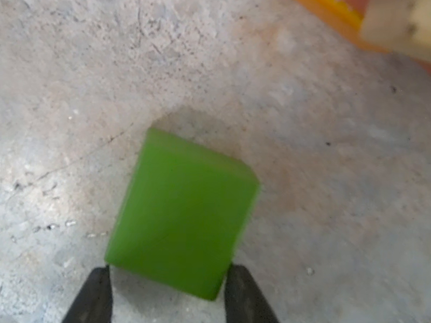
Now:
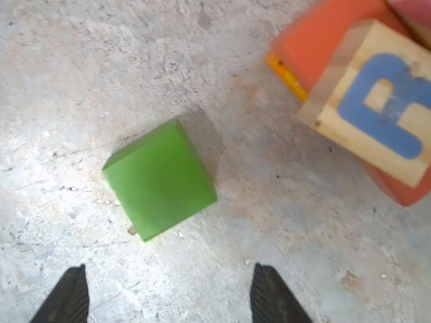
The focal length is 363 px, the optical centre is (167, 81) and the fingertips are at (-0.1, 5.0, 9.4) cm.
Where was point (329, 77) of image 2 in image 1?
out of view
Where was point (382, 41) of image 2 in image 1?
out of view
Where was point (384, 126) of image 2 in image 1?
out of view
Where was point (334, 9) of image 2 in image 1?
out of view
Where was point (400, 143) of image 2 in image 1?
out of view
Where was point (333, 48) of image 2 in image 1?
out of view
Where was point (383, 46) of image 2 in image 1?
out of view
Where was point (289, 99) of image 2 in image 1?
[323, 33]
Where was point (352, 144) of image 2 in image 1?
out of view
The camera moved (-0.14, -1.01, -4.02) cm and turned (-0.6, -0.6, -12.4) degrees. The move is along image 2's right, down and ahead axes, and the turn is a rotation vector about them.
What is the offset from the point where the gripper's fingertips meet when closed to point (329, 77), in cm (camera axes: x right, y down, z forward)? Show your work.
Match in image 1: out of view, so can't triangulate
Depth ≈ 9.7 cm
Right of the camera = (x - centre x) · depth / focal length = (329 - 167) · 9.7 / 363 = 4.3 cm
Down from the camera = (y - centre y) · depth / focal length = (77 - 81) · 9.7 / 363 = -0.1 cm
From the fingertips = (right, down, depth) - fingertips = (4.3, -0.1, 9.7) - (-0.1, 5.0, 9.4) = (4.4, -5.1, 0.3) cm
Would the fingertips close on that exact spot? no
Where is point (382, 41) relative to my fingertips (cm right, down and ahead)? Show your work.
Match in image 1: out of view, so can't triangulate
Depth ≈ 8.9 cm
Right of the camera = (x - centre x) · depth / focal length = (382 - 167) · 8.9 / 363 = 5.3 cm
Down from the camera = (y - centre y) · depth / focal length = (41 - 81) · 8.9 / 363 = -1.0 cm
From the fingertips = (right, down, depth) - fingertips = (5.3, -1.0, 8.9) - (-0.1, 5.0, 9.4) = (5.4, -6.0, -0.5) cm
Would the fingertips close on that exact spot? no
